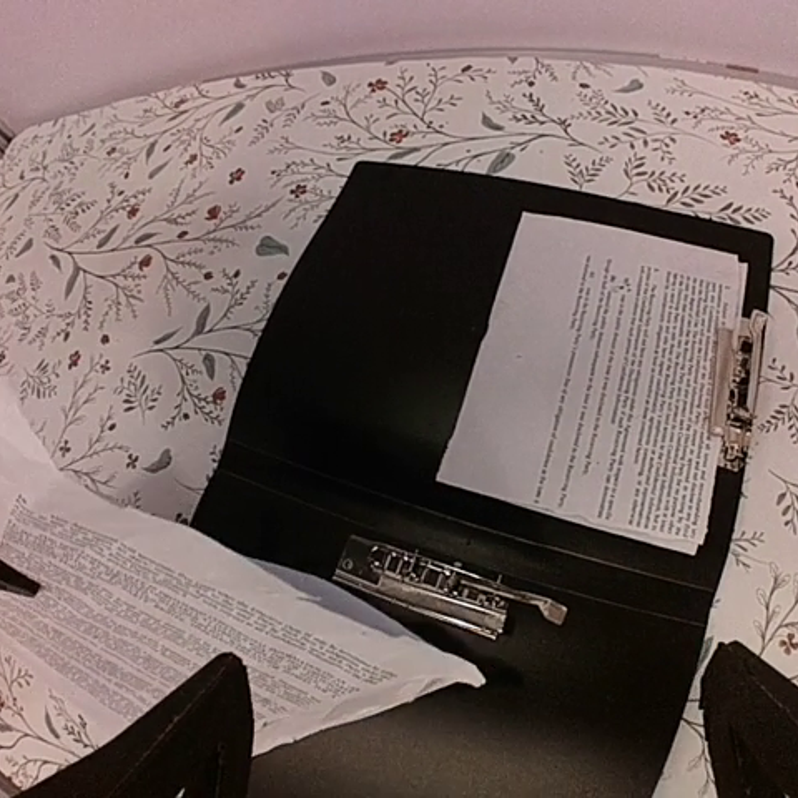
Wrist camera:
**Quick question: if the gripper goes left, does it move toward the black folder?**
yes

**From the wrist camera's view, toward which side should the silver clip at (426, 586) be moved to get in line with the gripper?**
right

**To drag the silver clip across to the black folder, does it go up or down in the image?**
up

**Would the gripper's fingertips pass the silver clip on a forward move of 300 mm?**
yes

